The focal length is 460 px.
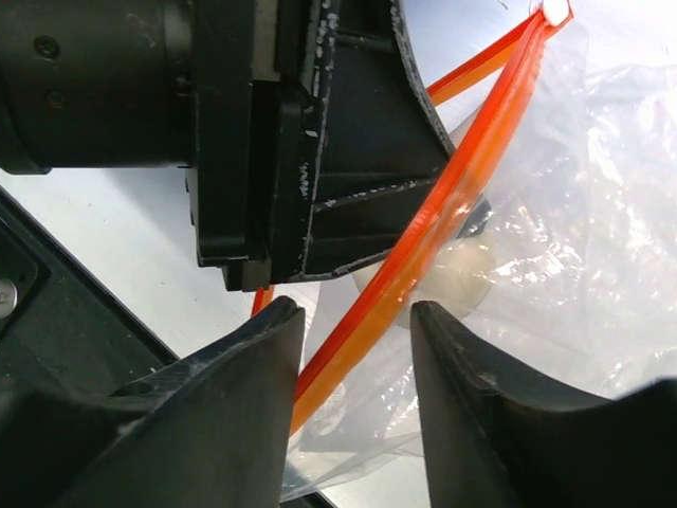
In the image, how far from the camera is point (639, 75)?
24.5cm

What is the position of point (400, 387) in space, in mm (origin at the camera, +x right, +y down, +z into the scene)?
(36, 77, 261)

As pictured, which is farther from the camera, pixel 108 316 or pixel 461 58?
pixel 108 316

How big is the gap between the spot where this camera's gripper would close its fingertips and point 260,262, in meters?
0.047

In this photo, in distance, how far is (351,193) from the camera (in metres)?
0.130

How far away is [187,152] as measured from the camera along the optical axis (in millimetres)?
109

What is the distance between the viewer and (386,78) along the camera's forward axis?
4.53 inches

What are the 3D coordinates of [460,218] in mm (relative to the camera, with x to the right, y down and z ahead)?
(36, -10, 133)

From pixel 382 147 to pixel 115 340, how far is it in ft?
0.886

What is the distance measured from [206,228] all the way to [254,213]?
0.041 feet

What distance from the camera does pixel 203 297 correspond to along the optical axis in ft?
1.008

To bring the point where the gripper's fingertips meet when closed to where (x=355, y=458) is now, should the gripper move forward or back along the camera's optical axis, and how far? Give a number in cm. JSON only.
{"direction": "forward", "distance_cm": 11.4}

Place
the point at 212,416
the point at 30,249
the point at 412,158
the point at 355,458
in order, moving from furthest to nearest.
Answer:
the point at 30,249, the point at 355,458, the point at 412,158, the point at 212,416

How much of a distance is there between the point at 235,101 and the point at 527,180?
0.687 feet

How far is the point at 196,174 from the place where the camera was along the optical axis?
0.327 feet

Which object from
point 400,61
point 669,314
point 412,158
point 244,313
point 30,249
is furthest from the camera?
point 30,249

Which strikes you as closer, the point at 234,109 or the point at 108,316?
the point at 234,109

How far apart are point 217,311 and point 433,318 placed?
0.692 feet

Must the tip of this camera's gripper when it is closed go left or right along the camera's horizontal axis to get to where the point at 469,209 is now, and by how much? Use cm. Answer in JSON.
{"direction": "right", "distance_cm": 3.4}

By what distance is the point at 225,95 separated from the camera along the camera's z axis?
0.090 meters

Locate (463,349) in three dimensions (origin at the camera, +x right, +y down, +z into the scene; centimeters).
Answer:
(2.7, 2.1, 9.8)

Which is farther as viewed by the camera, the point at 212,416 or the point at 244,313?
the point at 244,313

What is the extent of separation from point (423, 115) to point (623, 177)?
0.176 metres

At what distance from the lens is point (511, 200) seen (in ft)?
0.843

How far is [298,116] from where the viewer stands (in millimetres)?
100

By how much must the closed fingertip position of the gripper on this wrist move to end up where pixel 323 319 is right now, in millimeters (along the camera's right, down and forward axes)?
(-14, 22, 130)

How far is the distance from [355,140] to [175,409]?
8.3cm
